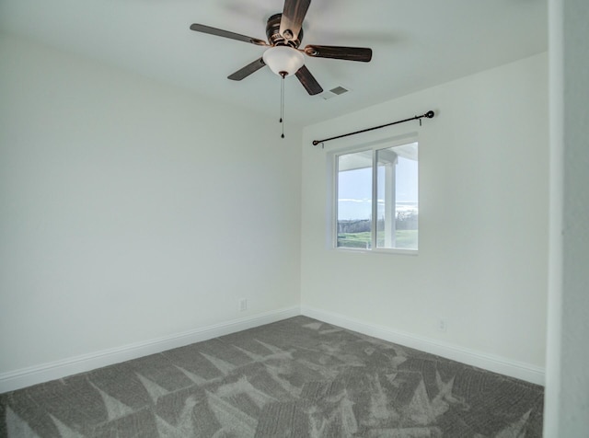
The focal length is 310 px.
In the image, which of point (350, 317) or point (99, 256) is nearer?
point (99, 256)

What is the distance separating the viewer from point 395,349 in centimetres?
298

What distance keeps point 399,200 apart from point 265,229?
159 centimetres

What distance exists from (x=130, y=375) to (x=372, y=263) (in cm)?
249

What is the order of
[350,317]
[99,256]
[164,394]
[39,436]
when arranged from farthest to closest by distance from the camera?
[350,317]
[99,256]
[164,394]
[39,436]

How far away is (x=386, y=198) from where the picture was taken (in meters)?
3.51

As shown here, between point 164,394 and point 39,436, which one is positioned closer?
point 39,436

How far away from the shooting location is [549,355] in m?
0.35

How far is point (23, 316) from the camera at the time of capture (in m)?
2.26

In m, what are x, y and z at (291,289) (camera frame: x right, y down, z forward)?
(-0.04, 0.93, 4.10)

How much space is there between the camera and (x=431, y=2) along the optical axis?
189 cm

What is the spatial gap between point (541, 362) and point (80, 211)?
377 cm

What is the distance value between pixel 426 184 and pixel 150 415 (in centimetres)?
289

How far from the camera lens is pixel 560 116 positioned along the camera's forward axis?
0.34 m

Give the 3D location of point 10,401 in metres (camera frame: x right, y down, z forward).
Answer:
(-1.89, 1.21, 2.07)

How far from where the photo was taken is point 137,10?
198 centimetres

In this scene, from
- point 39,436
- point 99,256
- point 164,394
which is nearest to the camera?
point 39,436

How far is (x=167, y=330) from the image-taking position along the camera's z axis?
2.99 m

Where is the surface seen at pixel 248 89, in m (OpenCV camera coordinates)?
(-0.45, -1.28, 3.08)

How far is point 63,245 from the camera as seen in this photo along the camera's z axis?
243 cm

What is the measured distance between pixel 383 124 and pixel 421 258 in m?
1.46

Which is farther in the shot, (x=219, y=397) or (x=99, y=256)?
(x=99, y=256)

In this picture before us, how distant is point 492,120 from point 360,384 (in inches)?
94.3
